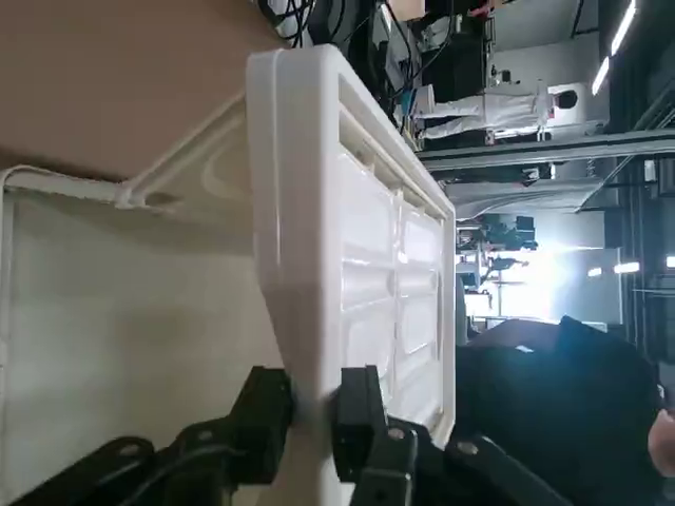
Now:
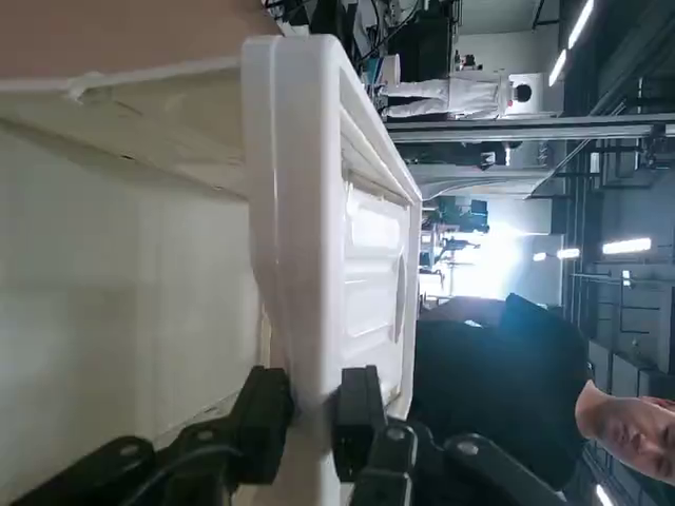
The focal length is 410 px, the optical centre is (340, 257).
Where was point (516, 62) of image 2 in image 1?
[555, 73]
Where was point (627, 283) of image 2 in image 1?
out of view
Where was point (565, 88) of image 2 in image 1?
[611, 95]
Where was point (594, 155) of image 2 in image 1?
[648, 163]
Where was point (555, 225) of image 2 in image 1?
[609, 238]
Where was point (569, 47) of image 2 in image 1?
[611, 55]
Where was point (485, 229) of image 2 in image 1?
[533, 245]
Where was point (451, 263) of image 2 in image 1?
[499, 282]
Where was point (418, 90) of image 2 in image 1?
[453, 109]
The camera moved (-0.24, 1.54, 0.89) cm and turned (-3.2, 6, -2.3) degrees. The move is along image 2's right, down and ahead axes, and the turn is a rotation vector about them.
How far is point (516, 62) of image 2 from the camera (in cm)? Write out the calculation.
Same point in image 1: (555, 73)
Lens distortion: small
With the camera's turn undone = (555, 73) rotated by (3.2, -6, 2.3) degrees = (515, 62)
Parallax in x = 515 - 516 = -1 px, too small to triangulate
Estimated depth: about 566.2 cm
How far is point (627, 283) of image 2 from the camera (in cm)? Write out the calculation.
Same point in image 1: out of view, so can't triangulate
Estimated depth: about 464.3 cm
